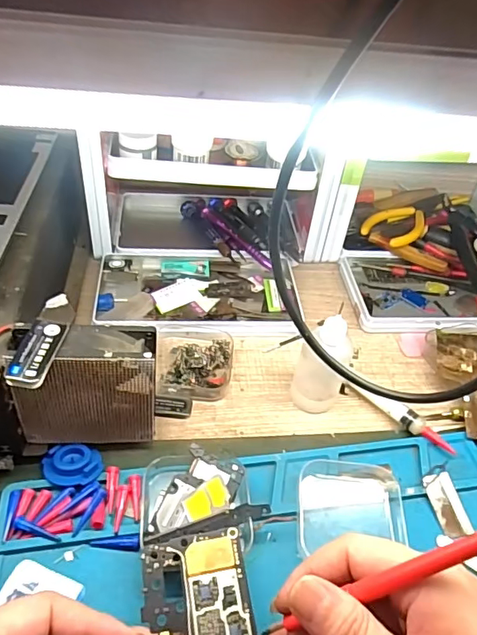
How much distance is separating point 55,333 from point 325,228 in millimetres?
281

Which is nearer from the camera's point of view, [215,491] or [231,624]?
[231,624]

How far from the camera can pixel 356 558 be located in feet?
0.730

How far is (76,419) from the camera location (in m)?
0.306

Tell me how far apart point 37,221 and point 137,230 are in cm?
16.1

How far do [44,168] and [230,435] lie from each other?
244 millimetres

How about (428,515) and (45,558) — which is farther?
(428,515)

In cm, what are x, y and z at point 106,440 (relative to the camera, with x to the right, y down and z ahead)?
(-8.6, 8.0, 31.8)

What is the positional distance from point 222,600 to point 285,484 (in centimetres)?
8.4

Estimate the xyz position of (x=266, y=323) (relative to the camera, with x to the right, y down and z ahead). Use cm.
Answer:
(2.4, 0.6, 42.6)

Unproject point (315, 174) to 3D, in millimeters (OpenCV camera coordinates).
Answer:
(67, -125, 428)

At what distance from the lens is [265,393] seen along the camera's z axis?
0.375 meters

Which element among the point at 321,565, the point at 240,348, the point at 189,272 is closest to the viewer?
the point at 321,565

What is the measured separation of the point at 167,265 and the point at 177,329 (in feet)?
0.295

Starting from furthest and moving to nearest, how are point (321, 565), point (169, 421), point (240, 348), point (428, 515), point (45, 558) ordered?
1. point (240, 348)
2. point (169, 421)
3. point (428, 515)
4. point (45, 558)
5. point (321, 565)

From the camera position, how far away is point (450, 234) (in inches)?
19.06

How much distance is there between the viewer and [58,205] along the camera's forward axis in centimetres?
39.8

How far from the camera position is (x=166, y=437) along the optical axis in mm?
339

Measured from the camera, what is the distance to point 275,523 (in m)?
0.297

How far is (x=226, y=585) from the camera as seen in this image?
0.820 ft

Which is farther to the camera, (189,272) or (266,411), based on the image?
(189,272)

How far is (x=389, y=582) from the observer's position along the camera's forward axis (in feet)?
0.679

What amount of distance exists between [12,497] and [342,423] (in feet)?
0.734
